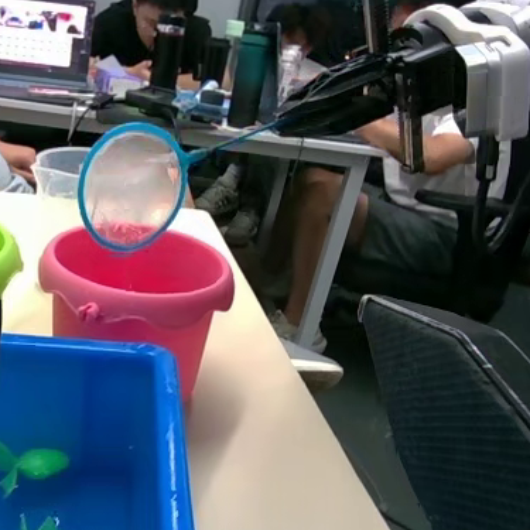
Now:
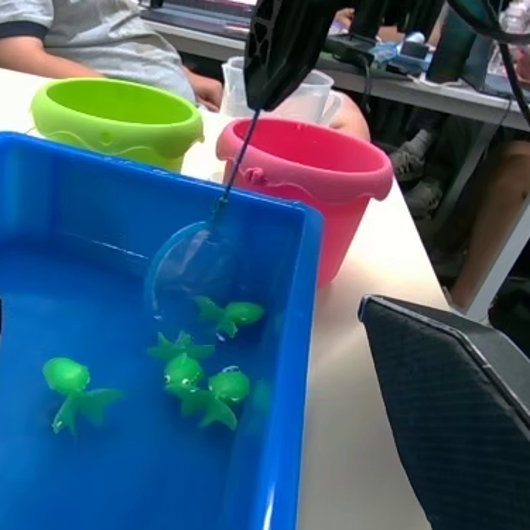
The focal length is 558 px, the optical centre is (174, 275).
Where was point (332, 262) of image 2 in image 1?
[189, 381]
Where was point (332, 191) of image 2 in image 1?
[177, 315]
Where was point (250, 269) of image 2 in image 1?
[103, 420]
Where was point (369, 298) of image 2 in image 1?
on the gripper
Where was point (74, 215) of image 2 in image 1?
out of view
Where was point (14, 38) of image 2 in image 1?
out of view
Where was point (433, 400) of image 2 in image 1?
on the gripper
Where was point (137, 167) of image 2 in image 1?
out of view
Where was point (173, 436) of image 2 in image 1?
out of view
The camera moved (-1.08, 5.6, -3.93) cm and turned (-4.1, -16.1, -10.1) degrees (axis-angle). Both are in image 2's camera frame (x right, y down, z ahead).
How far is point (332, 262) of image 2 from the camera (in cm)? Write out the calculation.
In image 1: (189, 381)
Lens distortion: small
Corrected for the turn = (189, 381) rotated by (4.1, 16.1, 10.1) degrees = (333, 359)
Disparity in y = 359 − 262 = 97 px
Pixels from centre = 359 − 275 = 84 px
Depth = (focal length × move down − pixels from centre × move ahead) / disparity = (558 × 5.6 − 84 × (-3.93)) / 97 = (3124.8 − (-330.12)) / 97 = 3454.92 / 97 = 35.6 cm
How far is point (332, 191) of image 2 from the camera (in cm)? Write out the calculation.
In image 1: (177, 315)
Lens distortion: small
Corrected for the turn = (177, 315) rotated by (4.1, 16.1, 10.1) degrees = (333, 290)
Disparity in y = 290 − 191 = 99 px
Pixels from centre = 290 − 275 = 15 px
Depth = (focal length × move down − pixels from centre × move ahead) / disparity = (558 × 5.6 − 15 × (-3.93)) / 99 = (3124.8 − (-58.95)) / 99 = 3183.75 / 99 = 32.2 cm
